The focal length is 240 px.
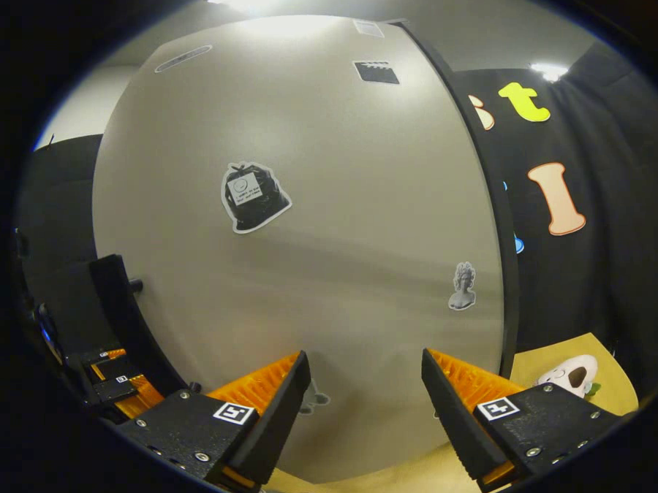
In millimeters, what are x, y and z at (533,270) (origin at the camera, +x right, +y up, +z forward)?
(649, -88, 533)

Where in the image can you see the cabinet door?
[333,237]

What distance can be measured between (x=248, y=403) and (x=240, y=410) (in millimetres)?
15

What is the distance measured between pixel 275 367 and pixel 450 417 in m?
0.10

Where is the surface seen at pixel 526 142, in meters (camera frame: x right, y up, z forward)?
(0.740, 0.471, 0.568)

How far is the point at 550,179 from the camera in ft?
1.68

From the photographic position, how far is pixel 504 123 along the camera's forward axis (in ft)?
2.05

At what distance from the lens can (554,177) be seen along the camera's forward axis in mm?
500

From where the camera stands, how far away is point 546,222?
1.701ft

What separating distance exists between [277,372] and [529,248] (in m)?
0.80

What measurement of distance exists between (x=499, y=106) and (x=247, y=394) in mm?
1225

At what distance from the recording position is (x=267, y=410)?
76 millimetres

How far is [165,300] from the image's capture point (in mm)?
143

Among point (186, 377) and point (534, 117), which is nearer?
point (186, 377)

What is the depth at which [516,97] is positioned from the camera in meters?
0.58

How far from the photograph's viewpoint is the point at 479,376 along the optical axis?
8.5cm

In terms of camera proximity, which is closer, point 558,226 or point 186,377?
point 186,377
